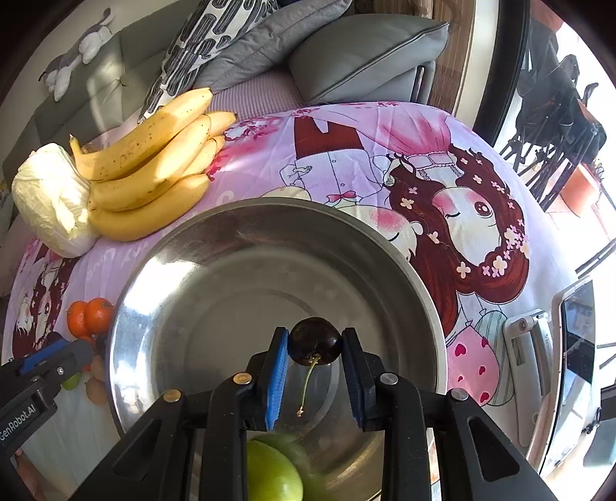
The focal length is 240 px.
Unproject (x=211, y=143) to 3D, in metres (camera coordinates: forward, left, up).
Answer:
(0.240, 0.124, 0.158)

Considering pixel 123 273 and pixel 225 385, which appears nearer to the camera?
pixel 225 385

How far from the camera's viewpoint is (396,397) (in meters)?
0.07

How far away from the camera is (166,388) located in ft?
0.46

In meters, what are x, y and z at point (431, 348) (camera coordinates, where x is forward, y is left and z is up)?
(0.116, -0.067, -0.043)

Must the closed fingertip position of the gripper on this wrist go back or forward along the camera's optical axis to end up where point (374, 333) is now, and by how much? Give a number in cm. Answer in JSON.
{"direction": "forward", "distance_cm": 1.9}

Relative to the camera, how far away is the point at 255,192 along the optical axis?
22.2 centimetres

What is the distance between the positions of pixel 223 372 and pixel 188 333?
1.69 inches

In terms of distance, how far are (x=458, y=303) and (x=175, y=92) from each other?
2.077 ft

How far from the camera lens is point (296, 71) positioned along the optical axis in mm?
349

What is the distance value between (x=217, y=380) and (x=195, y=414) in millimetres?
91

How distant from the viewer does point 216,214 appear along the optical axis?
0.553 ft

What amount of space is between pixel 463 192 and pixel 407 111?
0.635 ft

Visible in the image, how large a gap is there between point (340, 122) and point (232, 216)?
217 mm

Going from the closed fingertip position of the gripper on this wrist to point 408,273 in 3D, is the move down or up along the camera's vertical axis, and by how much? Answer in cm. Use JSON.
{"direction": "up", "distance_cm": 3.5}

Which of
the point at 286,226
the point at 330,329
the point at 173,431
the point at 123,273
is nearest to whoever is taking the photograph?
the point at 173,431

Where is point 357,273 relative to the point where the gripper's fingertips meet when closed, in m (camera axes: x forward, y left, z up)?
(0.032, -0.030, 0.035)

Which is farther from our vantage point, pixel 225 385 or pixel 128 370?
pixel 128 370

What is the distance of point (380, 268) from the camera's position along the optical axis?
147mm

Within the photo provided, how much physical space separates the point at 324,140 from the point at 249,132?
11.8 centimetres

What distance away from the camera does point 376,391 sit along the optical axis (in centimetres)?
7.5

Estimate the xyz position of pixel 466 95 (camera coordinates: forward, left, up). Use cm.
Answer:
(44.4, -46.1, 52.7)

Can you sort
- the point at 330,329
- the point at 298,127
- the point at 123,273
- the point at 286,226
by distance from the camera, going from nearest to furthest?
the point at 330,329, the point at 286,226, the point at 123,273, the point at 298,127

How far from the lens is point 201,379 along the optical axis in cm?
14.5

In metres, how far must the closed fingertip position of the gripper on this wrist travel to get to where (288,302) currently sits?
0.04

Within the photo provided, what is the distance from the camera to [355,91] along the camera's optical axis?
31.6cm

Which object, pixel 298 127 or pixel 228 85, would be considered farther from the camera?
pixel 228 85
